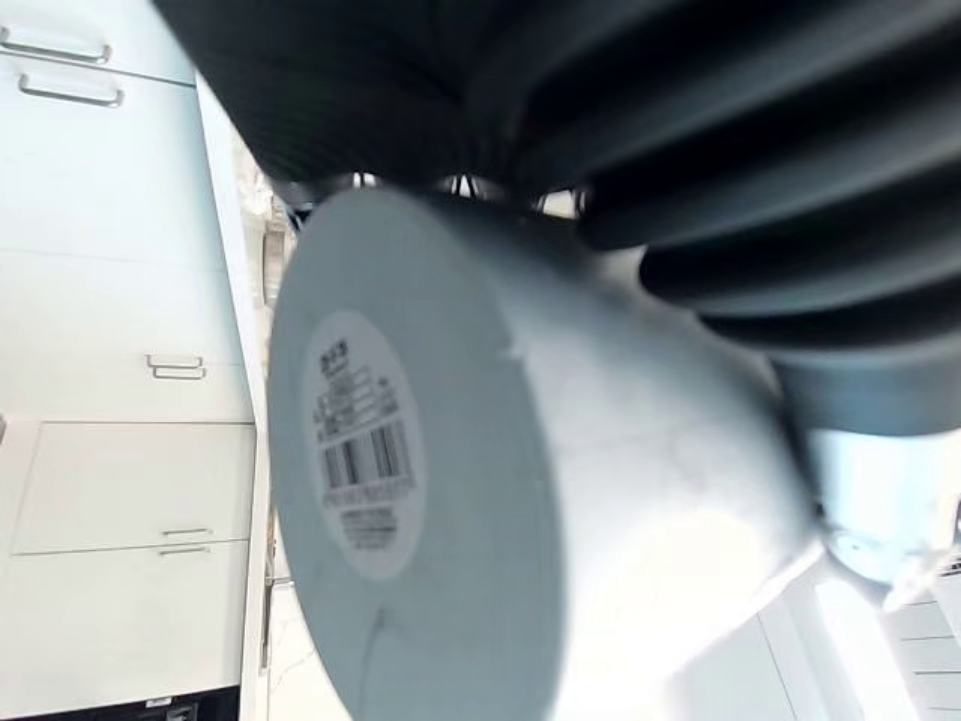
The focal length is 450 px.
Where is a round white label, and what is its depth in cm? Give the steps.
Location: (362, 424)
Edge pixels: (341, 312), (388, 577)
Apparent size = √((388 − 341)² + (577 − 312)²) = 269 px
Real size ≈ 4.5 cm
Distance from the camera = focal length × real size / apparent size = 450 × 4.5 / 269 = 7.5 cm
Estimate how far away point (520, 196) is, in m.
0.069
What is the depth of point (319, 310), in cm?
8.2
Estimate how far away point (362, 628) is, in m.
0.079
